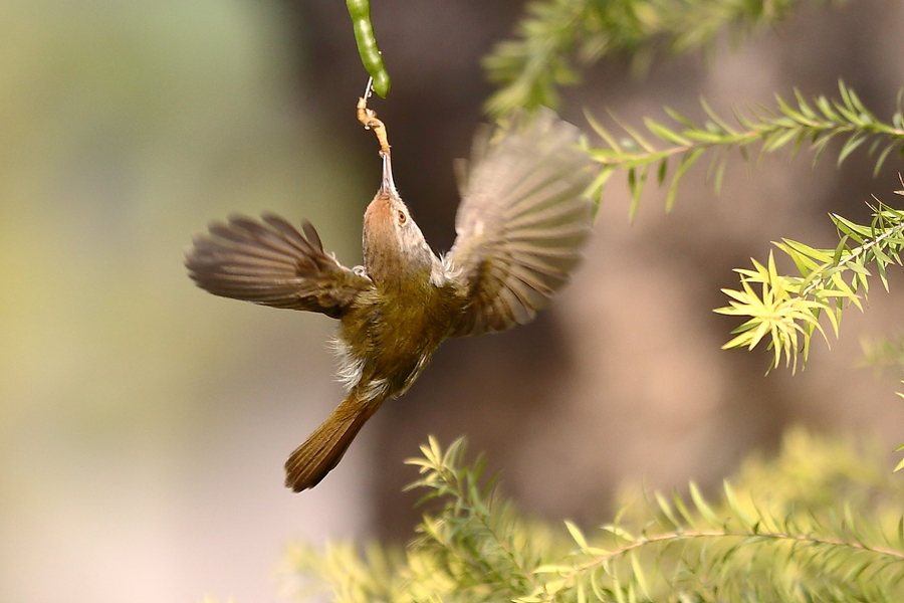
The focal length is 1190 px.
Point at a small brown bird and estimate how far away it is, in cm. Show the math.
Location: (408, 273)
Edge pixels: (215, 294), (592, 177)
Apparent size = √((592 - 215)² + (294 - 177)²) = 395 px
True size ≈ 14.0 cm
Distance = focal length · true size / apparent size = 1190 · 14.0 / 395 = 42.2 cm
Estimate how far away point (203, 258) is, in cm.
37.1
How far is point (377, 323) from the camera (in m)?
0.421
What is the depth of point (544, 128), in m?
0.393
